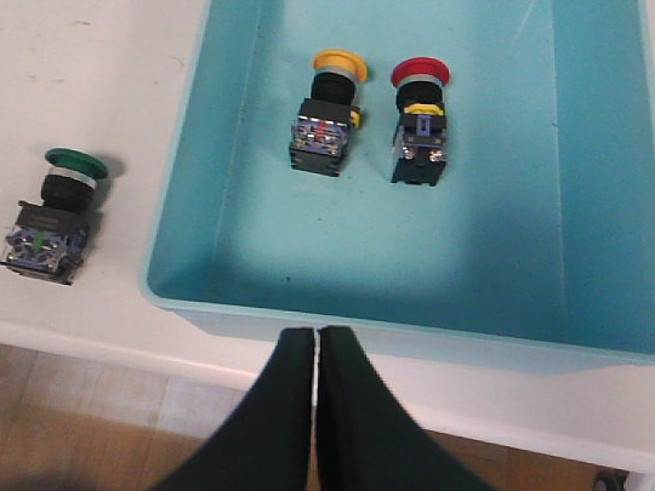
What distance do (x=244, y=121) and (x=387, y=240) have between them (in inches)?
4.97

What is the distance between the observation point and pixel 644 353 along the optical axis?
25.3cm

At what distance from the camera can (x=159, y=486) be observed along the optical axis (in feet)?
0.214

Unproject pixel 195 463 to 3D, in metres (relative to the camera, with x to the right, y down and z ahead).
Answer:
(-0.015, 0.025, 0.070)

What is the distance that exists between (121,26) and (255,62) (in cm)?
10.0

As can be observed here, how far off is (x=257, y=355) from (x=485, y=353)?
13.2 centimetres

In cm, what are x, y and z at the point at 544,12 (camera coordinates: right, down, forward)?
(15.8, -17.1, 43.9)

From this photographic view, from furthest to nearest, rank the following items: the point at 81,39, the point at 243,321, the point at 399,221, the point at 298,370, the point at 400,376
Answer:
the point at 81,39, the point at 399,221, the point at 400,376, the point at 243,321, the point at 298,370

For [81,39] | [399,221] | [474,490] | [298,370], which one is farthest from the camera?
[81,39]

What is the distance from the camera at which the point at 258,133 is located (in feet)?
1.303

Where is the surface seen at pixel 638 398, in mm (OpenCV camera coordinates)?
(178, 87, 352)

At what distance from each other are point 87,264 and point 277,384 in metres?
0.304

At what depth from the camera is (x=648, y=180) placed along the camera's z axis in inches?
11.57

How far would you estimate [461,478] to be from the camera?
0.223ft

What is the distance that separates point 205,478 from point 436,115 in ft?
1.064

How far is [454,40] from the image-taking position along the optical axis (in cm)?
42.9

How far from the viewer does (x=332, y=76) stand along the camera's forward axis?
37.8 cm

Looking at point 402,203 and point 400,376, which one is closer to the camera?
point 400,376

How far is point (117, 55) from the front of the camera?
41.4cm

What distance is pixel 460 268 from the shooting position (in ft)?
1.213

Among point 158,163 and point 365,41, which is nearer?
point 158,163

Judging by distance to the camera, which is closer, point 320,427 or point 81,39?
point 320,427
